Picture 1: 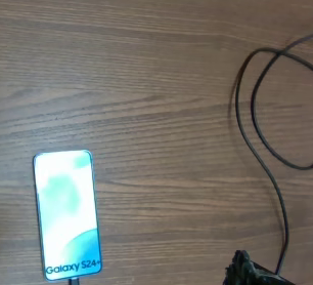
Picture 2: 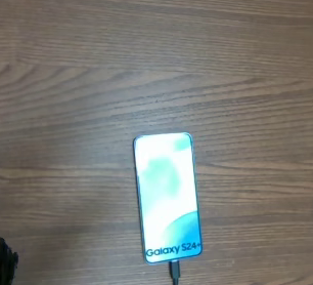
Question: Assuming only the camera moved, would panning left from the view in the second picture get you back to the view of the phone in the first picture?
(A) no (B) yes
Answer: A

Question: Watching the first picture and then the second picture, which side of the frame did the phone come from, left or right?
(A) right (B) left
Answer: B

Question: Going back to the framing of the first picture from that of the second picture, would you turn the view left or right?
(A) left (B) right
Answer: B

